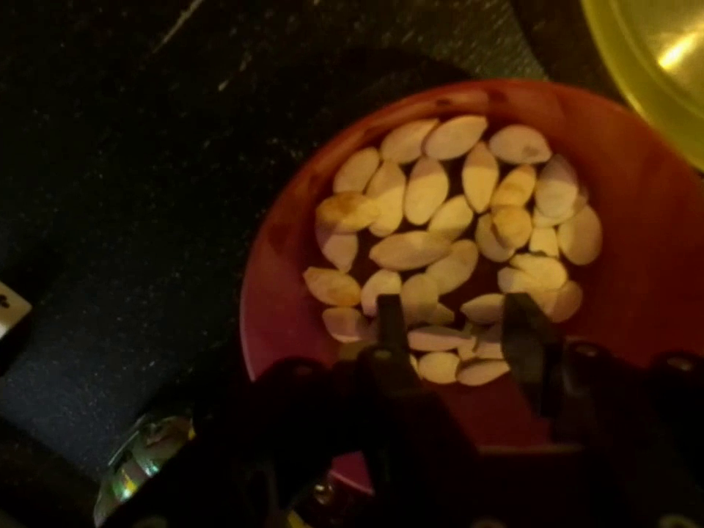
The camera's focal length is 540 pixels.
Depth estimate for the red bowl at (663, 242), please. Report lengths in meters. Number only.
0.146
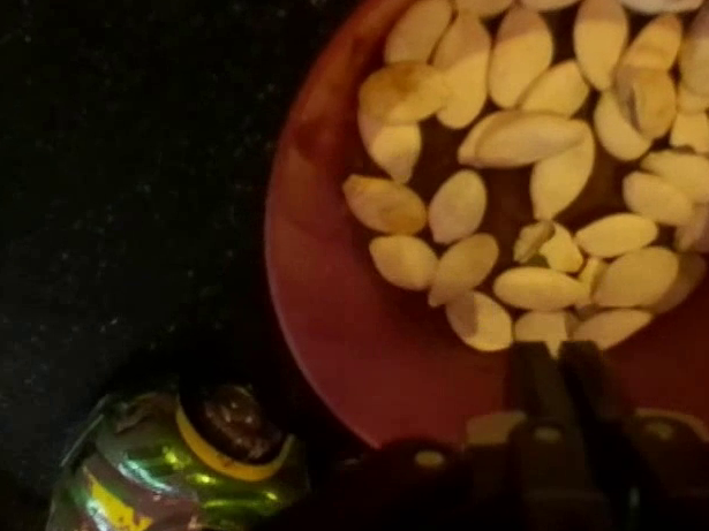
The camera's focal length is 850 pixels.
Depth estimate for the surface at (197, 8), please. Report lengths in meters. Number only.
0.172
